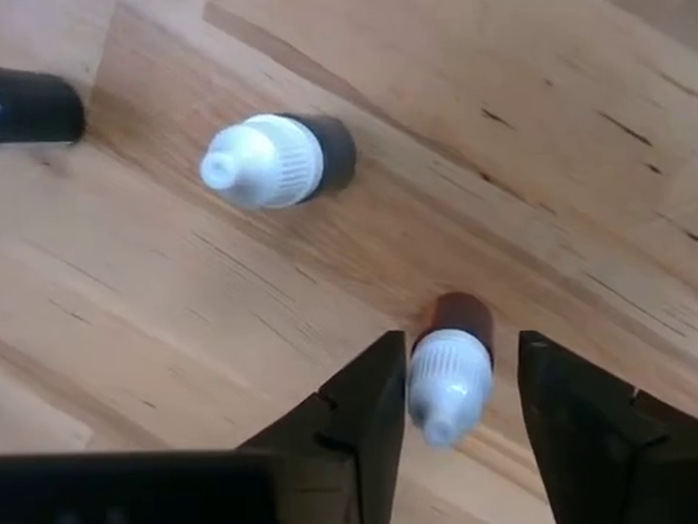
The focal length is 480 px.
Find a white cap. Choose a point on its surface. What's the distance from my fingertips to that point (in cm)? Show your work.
Where the fingertips would meet: at (467, 350), depth ≈ 10.9 cm
White cap: at (263, 161), depth ≈ 7.9 cm
Ahead = object depth − fingertip depth = 7.9 − 10.9 = -3.0 cm
Right of the fingertips ≈ -3.7 cm
Down from the fingertips ≈ -3.6 cm
Distance = √(ahead² + right² + down²) = √((-3.0)² + (-3.7)² + (-3.6)²) = 6.0 cm
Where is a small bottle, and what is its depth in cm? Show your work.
Location: (8, 105)
Edges: (13, 70), (13, 143)
Size in the image = 143 − 70 = 73 px
Real size ≈ 1.7 cm
Distance = focal length × real size ÷ size in the image = 480 × 1.7 ÷ 73 = 11.2 cm
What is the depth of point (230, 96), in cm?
11.6
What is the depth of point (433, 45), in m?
0.107
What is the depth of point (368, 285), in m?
0.124
